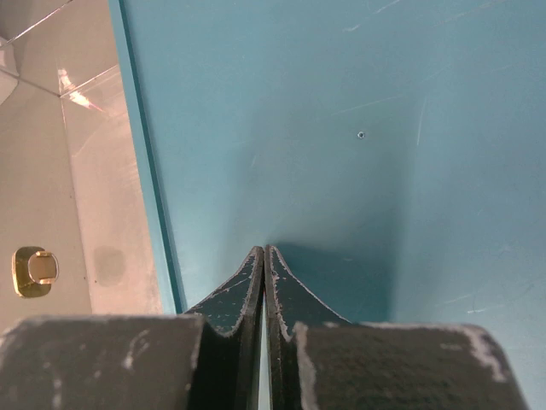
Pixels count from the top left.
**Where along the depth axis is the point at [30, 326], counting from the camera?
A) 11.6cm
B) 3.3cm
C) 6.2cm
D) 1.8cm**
B)

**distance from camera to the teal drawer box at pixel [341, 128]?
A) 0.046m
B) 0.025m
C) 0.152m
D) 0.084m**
C)

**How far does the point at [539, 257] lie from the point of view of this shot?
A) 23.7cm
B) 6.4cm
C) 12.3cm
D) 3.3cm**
C)

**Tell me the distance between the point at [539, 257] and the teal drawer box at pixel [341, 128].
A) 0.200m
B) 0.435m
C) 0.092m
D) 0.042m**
C)

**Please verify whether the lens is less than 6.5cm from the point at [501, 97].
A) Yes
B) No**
B)

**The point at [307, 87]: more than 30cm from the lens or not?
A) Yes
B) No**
B)

